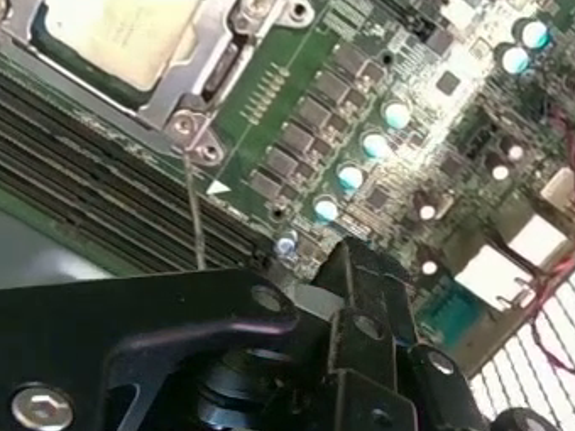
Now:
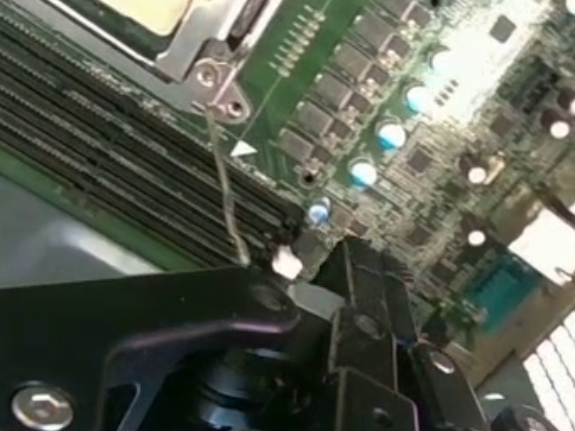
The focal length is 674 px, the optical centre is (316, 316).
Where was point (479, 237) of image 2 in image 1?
[431, 267]
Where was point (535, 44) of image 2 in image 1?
[478, 96]
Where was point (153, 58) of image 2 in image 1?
[135, 109]
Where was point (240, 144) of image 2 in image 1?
[216, 183]
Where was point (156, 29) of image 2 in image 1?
[138, 85]
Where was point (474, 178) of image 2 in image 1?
[425, 215]
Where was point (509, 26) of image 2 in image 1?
[454, 80]
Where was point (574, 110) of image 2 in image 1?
[512, 156]
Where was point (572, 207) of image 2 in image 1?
[510, 242]
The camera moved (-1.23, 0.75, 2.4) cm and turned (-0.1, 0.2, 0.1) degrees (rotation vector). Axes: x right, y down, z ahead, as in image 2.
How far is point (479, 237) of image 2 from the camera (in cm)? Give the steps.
Match in image 1: (431, 267)
Lens distortion: small
Without the rotation = (431, 267) rotated by (0.1, -0.2, -0.1) degrees = (429, 266)
Disparity in x = 429 - 479 = -50 px
Pixels from centre = 429 - 316 = 113 px
Depth = (focal length × move right - pixels from centre × move ahead) / disparity = (674 × (-1.23) - 113 × 2.4) / (-50) = (-829.02 - 271.2) / (-50) = -1100.22 / (-50) = 22.0 cm
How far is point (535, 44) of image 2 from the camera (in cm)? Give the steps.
Match in image 1: (478, 96)
Lens distortion: small
Without the rotation = (478, 96) rotated by (0.1, -0.2, -0.1) degrees = (475, 95)
Disparity in x = 475 - 535 = -60 px
Pixels from centre = 475 - 316 = 159 px
Depth = (focal length × move right - pixels from centre × move ahead) / disparity = (674 × (-1.23) - 159 × 2.4) / (-60) = (-829.02 - 381.6) / (-60) = -1210.62 / (-60) = 20.2 cm
